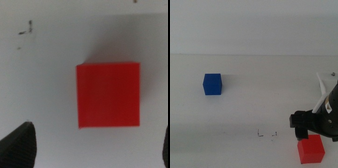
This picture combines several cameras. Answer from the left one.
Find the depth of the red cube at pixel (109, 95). ~16.7 cm
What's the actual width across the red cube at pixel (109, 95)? ~5.0 cm
